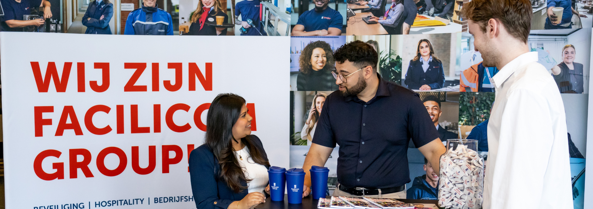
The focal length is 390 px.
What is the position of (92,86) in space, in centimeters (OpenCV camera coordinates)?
(-158, -14, 300)

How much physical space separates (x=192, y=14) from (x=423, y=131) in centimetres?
217

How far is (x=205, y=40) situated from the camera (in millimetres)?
3105

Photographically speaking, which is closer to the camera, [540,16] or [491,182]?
[491,182]

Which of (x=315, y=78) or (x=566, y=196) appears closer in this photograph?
(x=566, y=196)

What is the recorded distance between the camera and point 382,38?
10.6ft

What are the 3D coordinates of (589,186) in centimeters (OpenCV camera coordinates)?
(211, 59, 279)

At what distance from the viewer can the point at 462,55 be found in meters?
3.13

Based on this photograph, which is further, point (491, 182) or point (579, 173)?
point (579, 173)

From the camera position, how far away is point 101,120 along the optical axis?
300cm

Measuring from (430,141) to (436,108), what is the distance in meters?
1.14

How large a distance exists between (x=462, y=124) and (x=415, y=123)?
1.21 meters

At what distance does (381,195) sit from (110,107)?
2160mm

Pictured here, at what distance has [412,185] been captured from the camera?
3.29m

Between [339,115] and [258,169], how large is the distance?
0.58 meters

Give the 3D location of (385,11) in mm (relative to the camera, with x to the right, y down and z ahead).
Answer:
(743, -767, 3223)

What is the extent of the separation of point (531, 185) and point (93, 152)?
2.93 metres

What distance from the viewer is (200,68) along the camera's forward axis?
3.11 m

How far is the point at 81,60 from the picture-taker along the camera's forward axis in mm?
2980

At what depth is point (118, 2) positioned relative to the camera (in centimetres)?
329

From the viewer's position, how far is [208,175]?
1961 mm
